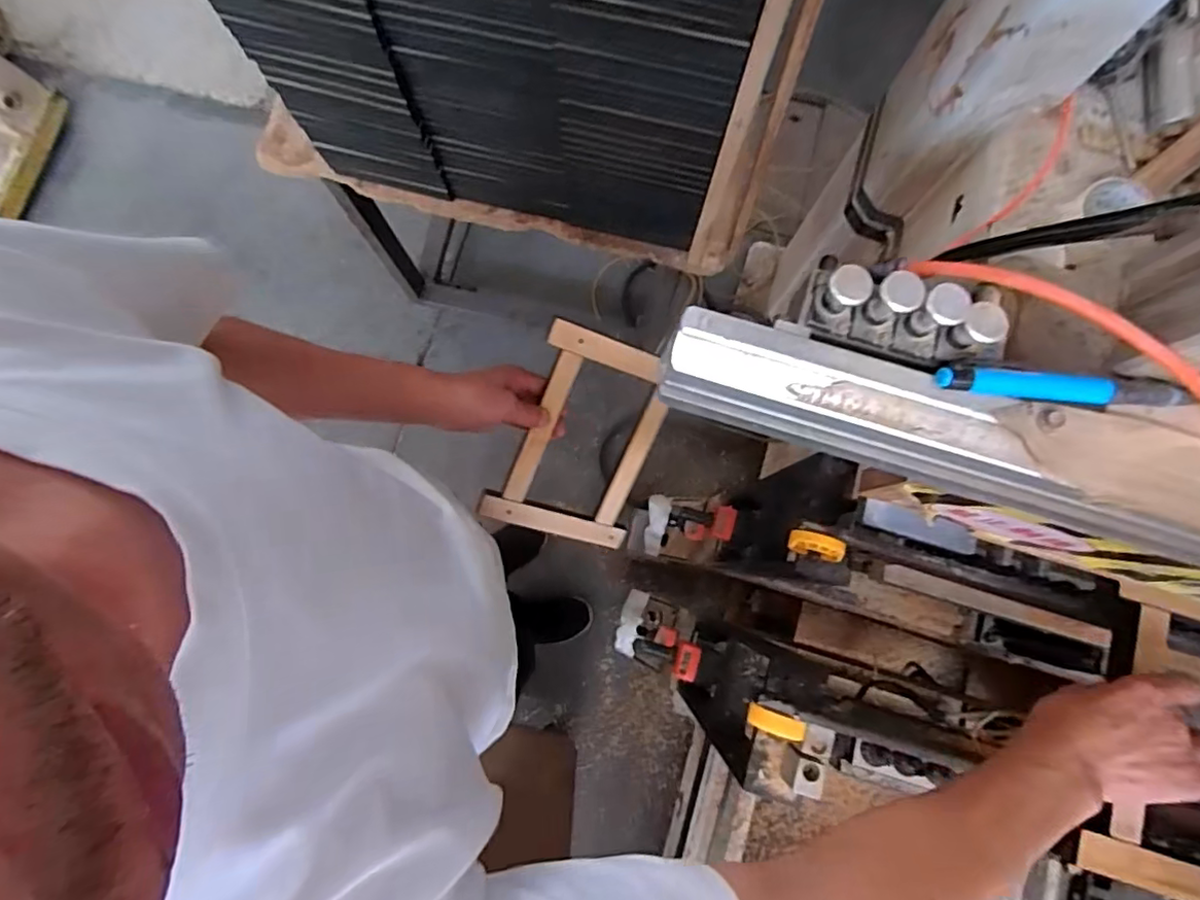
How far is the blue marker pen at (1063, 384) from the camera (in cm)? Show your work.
Edges: (934, 379), (1192, 399)
Actual span across the view ~ 12.4 cm
Apparent span = sqrt((1192 - 934)**2 + (399 - 379)**2) = 259 px
Focal length ~ 610 px
Depth = focal length * actual span / apparent span = 610 * 12.4 / 259 = 29.2 cm
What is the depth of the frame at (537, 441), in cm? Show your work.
Edges: (619, 340), (546, 534)
Actual span across the view ~ 23.8 cm
Apparent span = sqrt((619 - 546)**2 + (534 - 340)**2) = 207 px
Depth = focal length * actual span / apparent span = 610 * 23.8 / 207 = 70.1 cm
